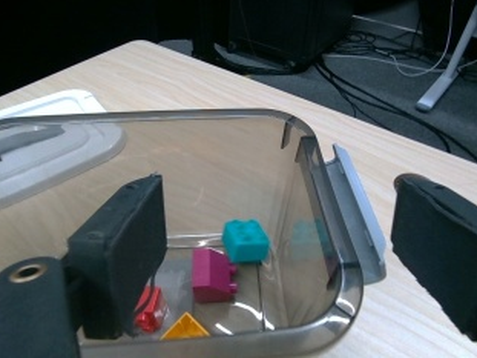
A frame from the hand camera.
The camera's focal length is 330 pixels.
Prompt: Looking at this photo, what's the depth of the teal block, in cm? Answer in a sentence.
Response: I'd say 28.2 cm.

